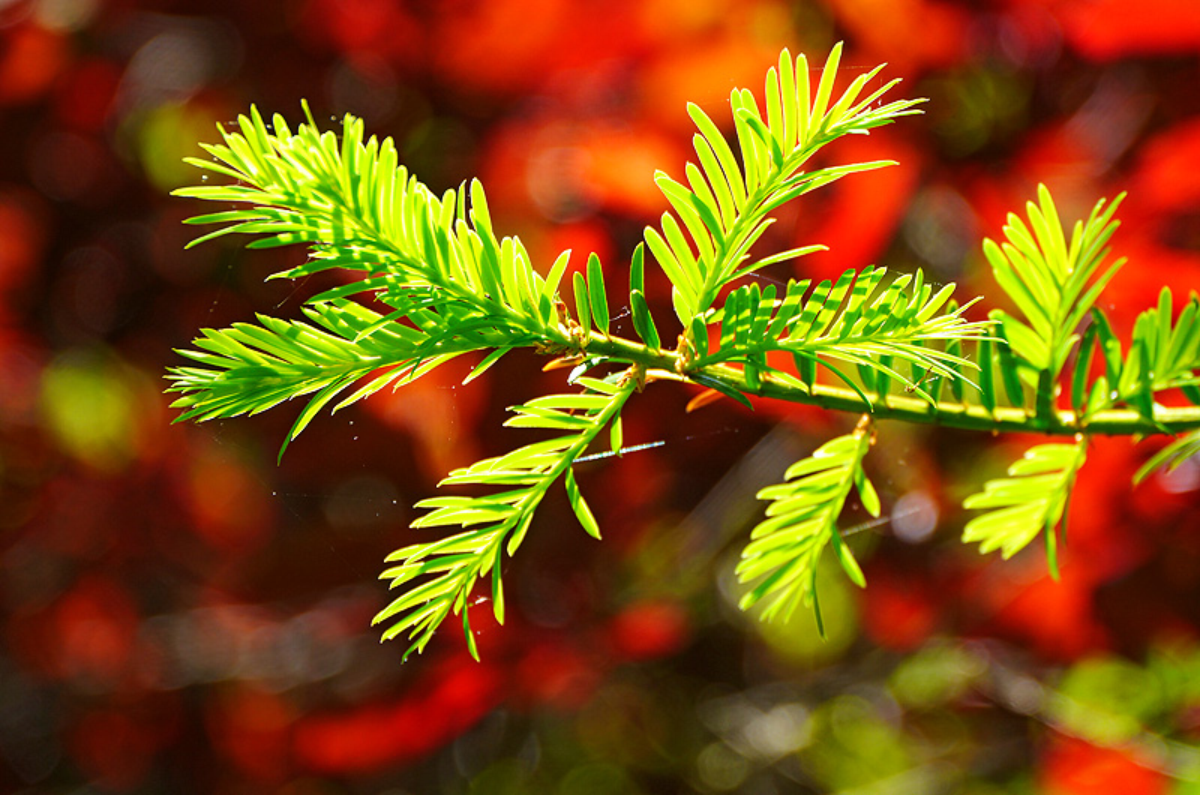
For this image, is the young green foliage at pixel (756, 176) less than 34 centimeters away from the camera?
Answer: Yes
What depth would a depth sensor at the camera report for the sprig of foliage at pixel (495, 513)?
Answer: 24.5 centimeters
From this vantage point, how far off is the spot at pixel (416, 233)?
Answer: 22.7 centimeters
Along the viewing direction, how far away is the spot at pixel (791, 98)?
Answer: 22.3 centimeters
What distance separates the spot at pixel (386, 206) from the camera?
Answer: 22.5 centimeters
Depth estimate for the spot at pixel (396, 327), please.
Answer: 23.2 centimeters
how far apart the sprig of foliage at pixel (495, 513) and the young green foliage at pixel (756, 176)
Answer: 8.7 centimeters
